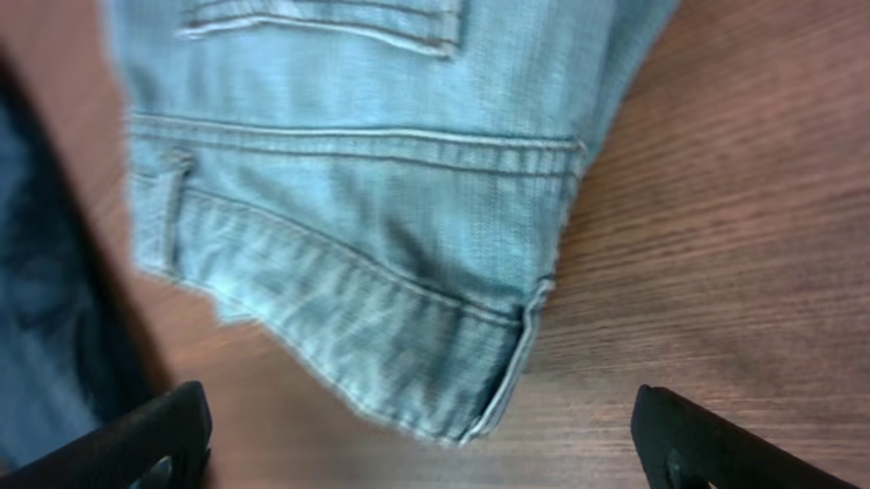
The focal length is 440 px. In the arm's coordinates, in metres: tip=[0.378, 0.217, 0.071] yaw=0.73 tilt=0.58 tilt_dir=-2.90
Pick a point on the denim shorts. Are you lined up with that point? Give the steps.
Denim shorts: pixel (367, 135)
Going straight down, the gripper lands at: (485, 354)
Offset right in the image ≈ -0.044 m
Offset up in the image ≈ 0.061 m
Image right, in the arm's axes = (cos(yaw), sin(yaw)) = (cos(0.73), sin(0.73)) = (0.745, 0.667)
Image up, in the arm's axes = (-sin(yaw), cos(yaw)) = (-0.667, 0.745)
Move = offset right × image right + offset up × image up = -0.044 × (0.745, 0.667) + 0.061 × (-0.667, 0.745) = (-0.073, 0.016) m
New position = tip + move = (0.378, 0.217) + (-0.073, 0.016) = (0.305, 0.233) m
Length of the move = √((-0.073)² + 0.016²) = 0.075 m
Lined up (within 0.02 m)? 0.075 ≥ 0.02, so no
